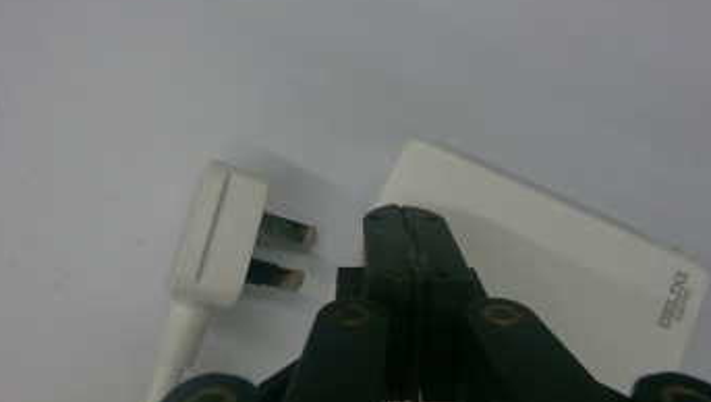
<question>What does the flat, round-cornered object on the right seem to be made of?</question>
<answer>It seems to be made of smooth, hard plastic.</answer>
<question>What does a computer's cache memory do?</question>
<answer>It keeps frequently used data close at hand so the processor can get to it faster.</answer>
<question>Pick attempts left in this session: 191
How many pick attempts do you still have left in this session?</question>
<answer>191 pick attempts</answer>
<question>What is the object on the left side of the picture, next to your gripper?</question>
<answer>A white electrical plug with a cord</answer>
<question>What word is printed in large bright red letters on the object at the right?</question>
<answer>It says DELIXI, but the letters are grey, not red.</answer>
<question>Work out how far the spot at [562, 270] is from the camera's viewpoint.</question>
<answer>Its depth is about 11.1 centimetres.</answer>
